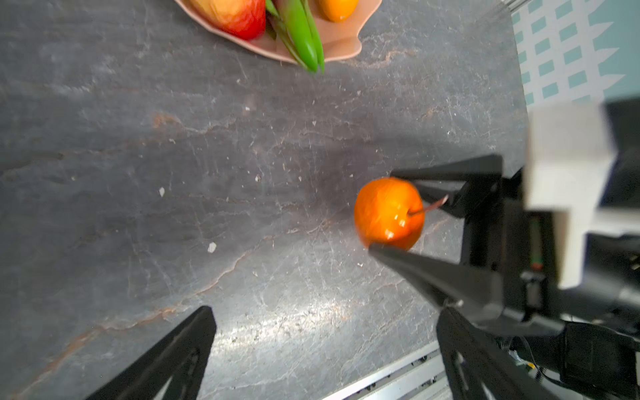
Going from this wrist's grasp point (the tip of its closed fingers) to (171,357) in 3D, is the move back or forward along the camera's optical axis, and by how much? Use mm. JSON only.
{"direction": "back", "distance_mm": 24}

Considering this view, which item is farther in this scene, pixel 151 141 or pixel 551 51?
pixel 551 51

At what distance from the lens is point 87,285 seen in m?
0.158

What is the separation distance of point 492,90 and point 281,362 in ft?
2.100

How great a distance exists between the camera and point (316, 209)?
9.98 inches

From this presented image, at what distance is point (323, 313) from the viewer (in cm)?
24.2

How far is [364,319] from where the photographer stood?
26.6cm

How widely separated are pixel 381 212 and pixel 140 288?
193 mm

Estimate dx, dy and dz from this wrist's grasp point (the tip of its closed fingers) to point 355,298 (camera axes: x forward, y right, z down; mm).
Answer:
(170, 39, 64)

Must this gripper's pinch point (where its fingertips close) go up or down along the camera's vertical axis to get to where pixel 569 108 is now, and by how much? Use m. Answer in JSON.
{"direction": "up", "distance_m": 0.081}

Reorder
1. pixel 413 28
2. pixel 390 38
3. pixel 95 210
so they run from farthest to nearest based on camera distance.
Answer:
1. pixel 413 28
2. pixel 390 38
3. pixel 95 210

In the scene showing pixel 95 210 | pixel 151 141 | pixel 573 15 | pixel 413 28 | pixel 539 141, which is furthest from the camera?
pixel 573 15

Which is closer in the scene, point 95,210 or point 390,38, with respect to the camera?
point 95,210

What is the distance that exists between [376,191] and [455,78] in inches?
15.72

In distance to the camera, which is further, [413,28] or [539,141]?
[413,28]

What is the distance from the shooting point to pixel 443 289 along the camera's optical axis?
0.139m

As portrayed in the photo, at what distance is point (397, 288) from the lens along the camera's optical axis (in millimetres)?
297

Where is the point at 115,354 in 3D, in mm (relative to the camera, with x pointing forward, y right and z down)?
(161, -149, 108)

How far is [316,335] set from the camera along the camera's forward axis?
0.235 m

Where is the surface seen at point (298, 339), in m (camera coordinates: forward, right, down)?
(0.225, -0.025, 0.137)

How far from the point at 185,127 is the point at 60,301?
144 mm

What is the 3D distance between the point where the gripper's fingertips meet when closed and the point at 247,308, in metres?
0.140

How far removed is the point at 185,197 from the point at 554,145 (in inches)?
9.24

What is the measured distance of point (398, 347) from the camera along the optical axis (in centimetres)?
28.4

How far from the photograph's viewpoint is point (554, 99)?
1.941 ft

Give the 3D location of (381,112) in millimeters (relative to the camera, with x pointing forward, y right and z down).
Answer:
(326, 85, -111)

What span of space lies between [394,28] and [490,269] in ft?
1.215
